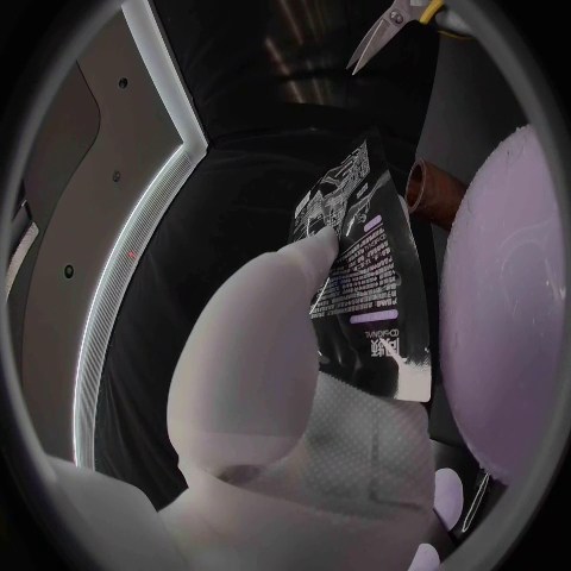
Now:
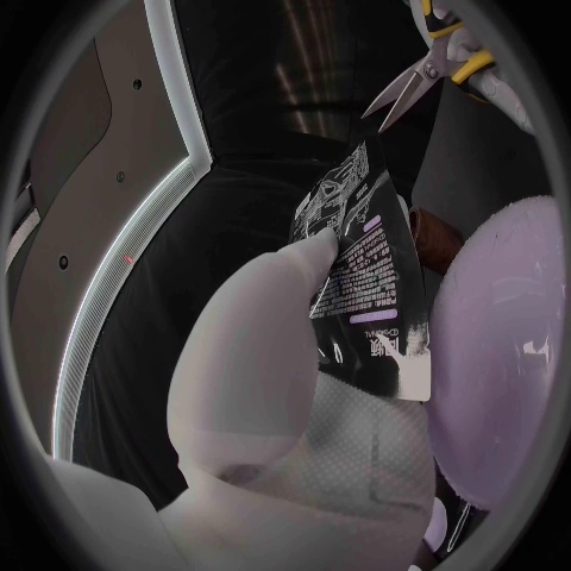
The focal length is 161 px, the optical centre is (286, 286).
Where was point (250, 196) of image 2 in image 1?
[249, 174]
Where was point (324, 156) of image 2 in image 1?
[322, 124]
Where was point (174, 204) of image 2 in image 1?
[173, 193]
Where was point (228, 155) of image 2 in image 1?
[224, 136]
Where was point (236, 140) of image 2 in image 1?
[230, 120]
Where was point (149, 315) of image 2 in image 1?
[158, 307]
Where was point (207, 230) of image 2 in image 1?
[209, 213]
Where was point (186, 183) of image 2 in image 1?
[183, 171]
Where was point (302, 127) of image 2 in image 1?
[297, 97]
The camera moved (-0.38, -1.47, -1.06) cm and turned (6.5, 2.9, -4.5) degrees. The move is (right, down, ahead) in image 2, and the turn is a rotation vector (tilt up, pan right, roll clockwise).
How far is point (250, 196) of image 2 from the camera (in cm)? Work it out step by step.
Match in image 1: (249, 174)
Lens distortion: too large to triangulate
Depth: about 99.4 cm
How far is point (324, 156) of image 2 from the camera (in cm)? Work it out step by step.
Match in image 1: (322, 124)
Lens distortion: too large to triangulate
Depth: about 95.1 cm
